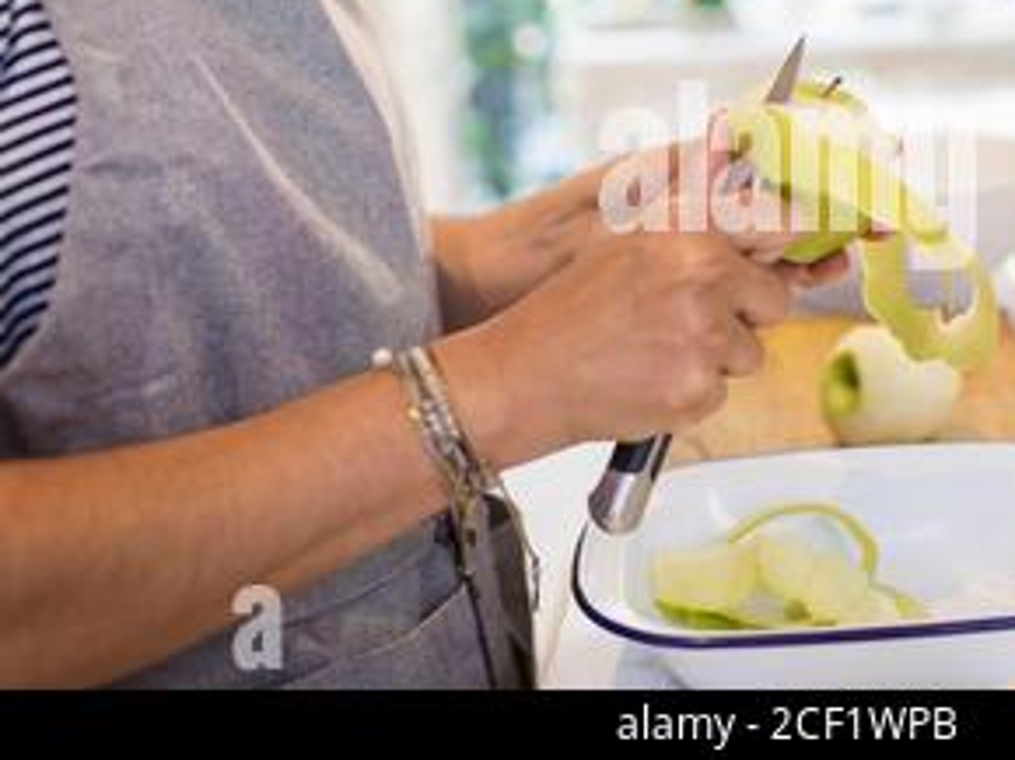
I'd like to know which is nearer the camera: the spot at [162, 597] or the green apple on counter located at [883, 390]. spot at [162, 597]
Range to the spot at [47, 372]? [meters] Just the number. 1.052
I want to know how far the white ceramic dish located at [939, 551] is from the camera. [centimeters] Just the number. 121.7
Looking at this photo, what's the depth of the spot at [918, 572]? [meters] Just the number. 1.212
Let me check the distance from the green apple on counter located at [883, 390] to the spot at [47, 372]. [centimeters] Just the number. 49.2
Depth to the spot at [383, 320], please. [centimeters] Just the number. 115.0
